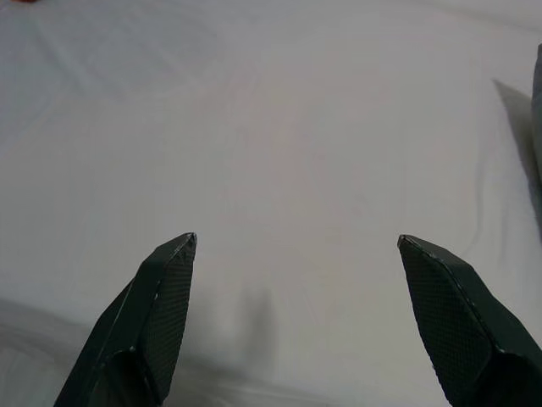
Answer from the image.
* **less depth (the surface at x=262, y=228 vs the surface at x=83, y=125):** the surface at x=262, y=228
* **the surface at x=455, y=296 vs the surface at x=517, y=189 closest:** the surface at x=455, y=296
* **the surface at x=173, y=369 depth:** 8.2 centimeters
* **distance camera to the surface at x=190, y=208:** 36.6 centimeters
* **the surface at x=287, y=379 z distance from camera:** 27.9 centimeters
